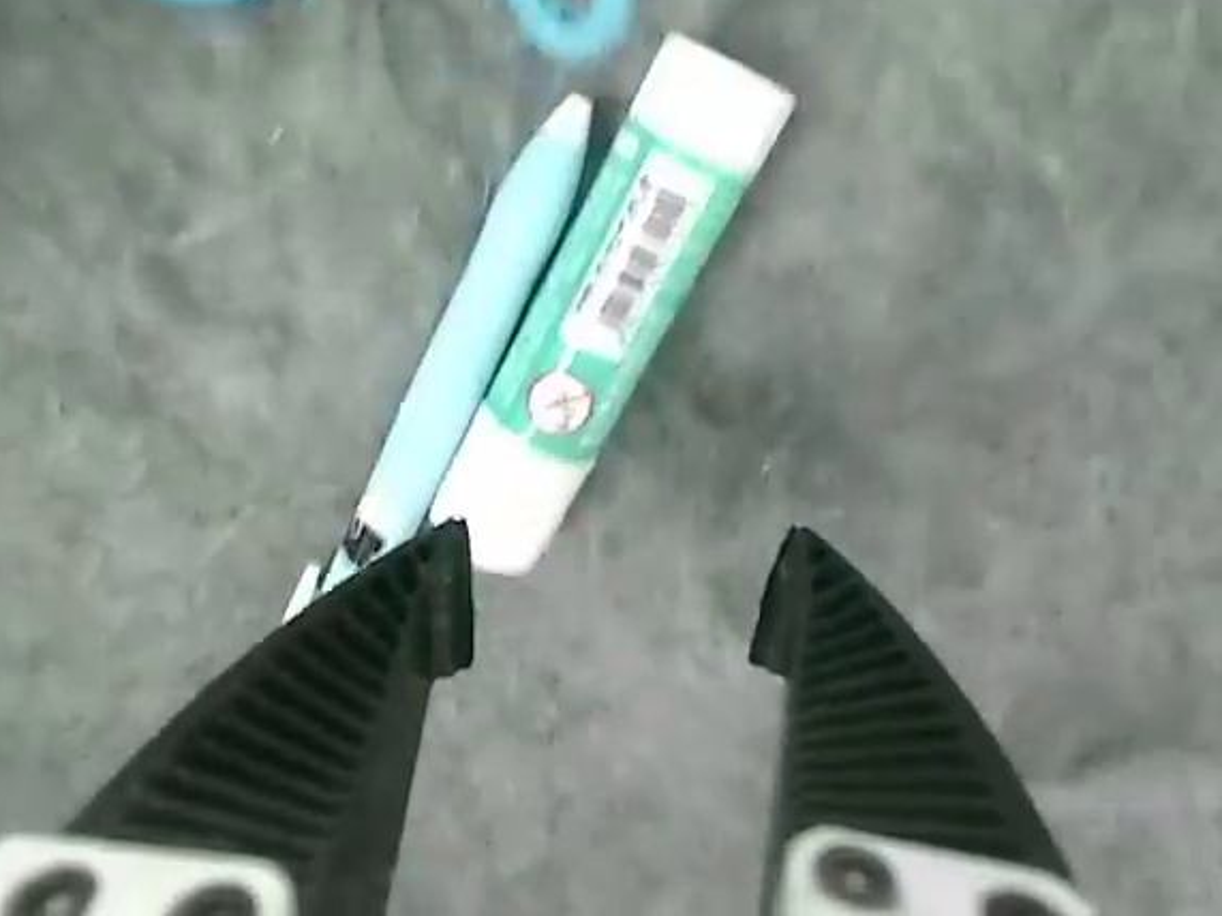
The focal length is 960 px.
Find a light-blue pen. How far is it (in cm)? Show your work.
Pixel: (525, 221)
Endpoints: (424, 353), (487, 385)
Apparent size = sqrt((487 - 424)**2 + (385 - 353)**2) = 71 px
True size ~ 1.1 cm
Distance = focal length * true size / apparent size = 960 * 1.1 / 71 = 14.9 cm
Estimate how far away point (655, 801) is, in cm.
18.9
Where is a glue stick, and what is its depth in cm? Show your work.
Pixel: (700, 129)
Endpoints: (478, 568), (734, 62)
Apparent size = sqrt((734 - 478)**2 + (568 - 62)**2) = 567 px
True size ~ 8.3 cm
Distance = focal length * true size / apparent size = 960 * 8.3 / 567 = 14.1 cm
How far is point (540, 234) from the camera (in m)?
0.14
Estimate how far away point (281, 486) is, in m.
0.16
